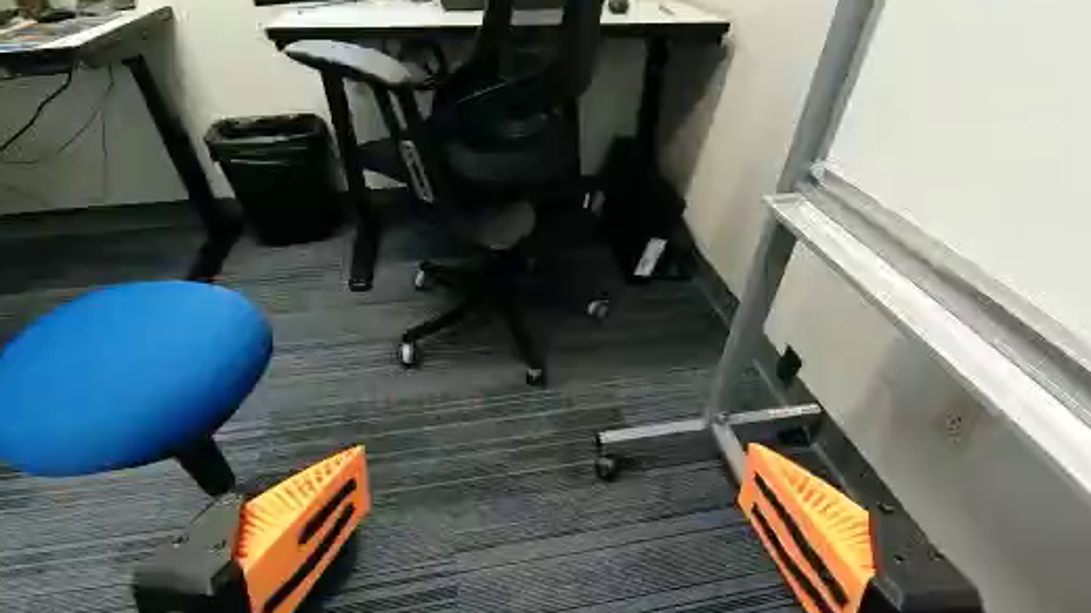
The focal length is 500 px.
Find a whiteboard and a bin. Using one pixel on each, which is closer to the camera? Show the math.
Whiteboard: at (1016, 116), depth ≈ 46.7 cm
Bin: at (275, 158), depth ≈ 171.6 cm
Depths: 46.7 < 171.6
Closer to the camera: whiteboard
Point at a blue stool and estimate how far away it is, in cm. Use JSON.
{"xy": [126, 378], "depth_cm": 56.8}
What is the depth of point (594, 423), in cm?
129.6
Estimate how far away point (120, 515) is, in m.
1.071
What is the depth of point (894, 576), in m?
0.113
